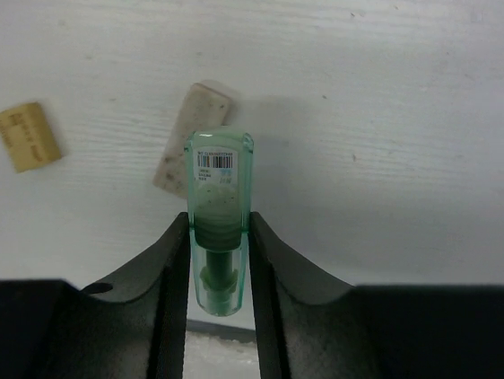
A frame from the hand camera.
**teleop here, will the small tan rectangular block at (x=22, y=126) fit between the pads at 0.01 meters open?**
No.

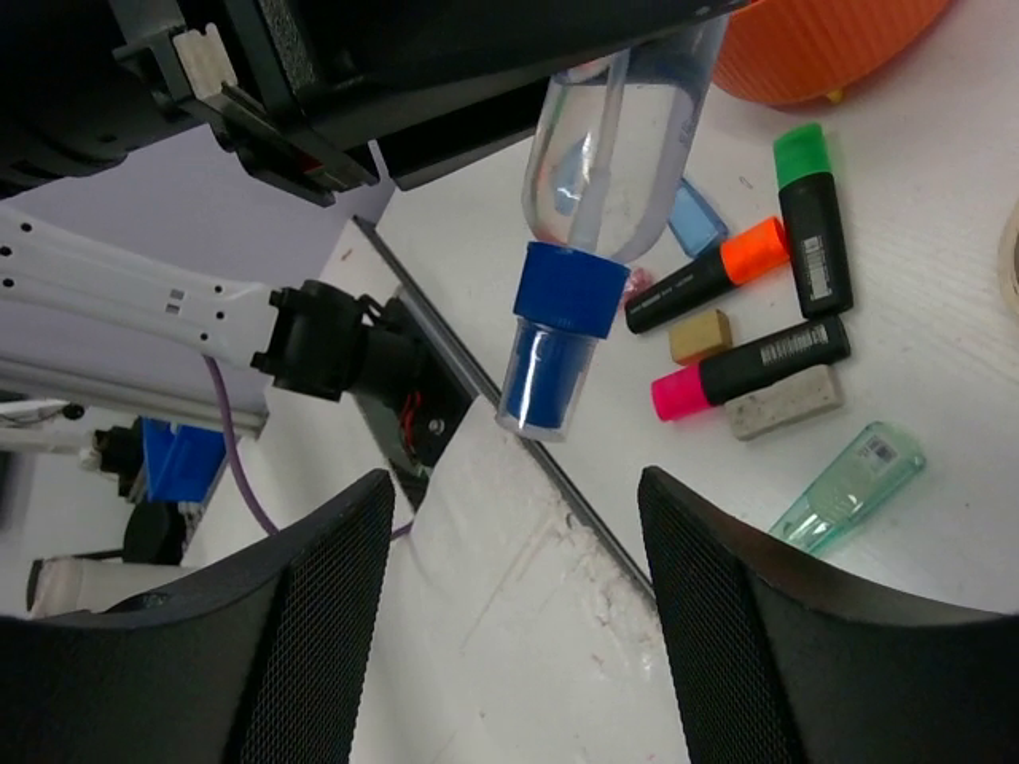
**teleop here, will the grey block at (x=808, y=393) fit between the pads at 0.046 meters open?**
Yes.

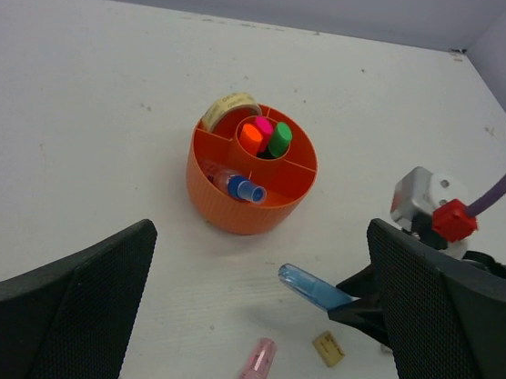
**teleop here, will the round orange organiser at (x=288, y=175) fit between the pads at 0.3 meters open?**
Yes.

